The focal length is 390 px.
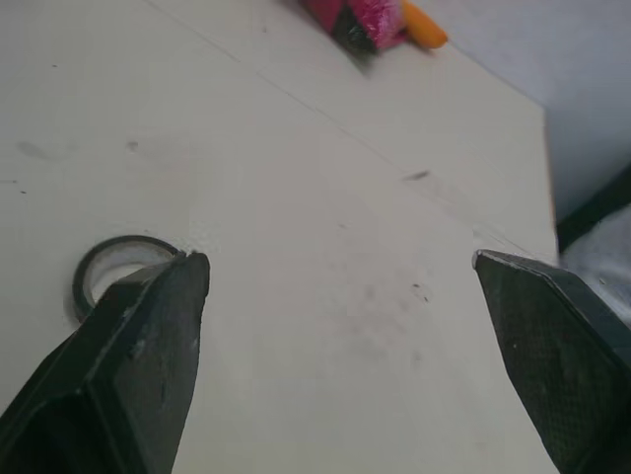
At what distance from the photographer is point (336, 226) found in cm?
27.6

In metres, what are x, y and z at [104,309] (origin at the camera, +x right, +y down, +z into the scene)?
(-0.035, 0.012, 0.063)

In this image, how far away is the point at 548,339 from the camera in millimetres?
70

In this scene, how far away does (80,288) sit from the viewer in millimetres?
165

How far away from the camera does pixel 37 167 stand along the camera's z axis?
0.198 meters

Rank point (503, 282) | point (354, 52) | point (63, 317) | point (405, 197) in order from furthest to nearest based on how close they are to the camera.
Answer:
point (354, 52) → point (405, 197) → point (63, 317) → point (503, 282)

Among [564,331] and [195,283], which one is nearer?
[564,331]

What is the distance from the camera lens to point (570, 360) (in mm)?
64

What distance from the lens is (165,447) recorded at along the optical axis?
68 millimetres

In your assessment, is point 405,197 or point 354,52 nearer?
point 405,197

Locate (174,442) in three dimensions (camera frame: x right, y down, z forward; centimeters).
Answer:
(-2.7, 3.8, 7.2)

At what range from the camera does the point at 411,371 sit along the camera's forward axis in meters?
0.221

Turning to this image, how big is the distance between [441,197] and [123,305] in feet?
1.108

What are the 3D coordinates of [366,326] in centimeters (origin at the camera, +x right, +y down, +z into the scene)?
(2.9, 5.3, 23.1)

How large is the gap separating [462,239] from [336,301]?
0.518ft

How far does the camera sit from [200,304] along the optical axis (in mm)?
96

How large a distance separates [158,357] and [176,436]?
19mm

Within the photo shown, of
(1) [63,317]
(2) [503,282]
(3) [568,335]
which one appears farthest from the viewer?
(1) [63,317]

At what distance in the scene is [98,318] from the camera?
0.061 m

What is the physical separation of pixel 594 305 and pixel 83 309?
0.175m

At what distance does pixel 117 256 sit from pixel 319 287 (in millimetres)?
111

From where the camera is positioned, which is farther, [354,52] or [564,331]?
[354,52]

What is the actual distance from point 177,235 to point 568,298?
0.186m
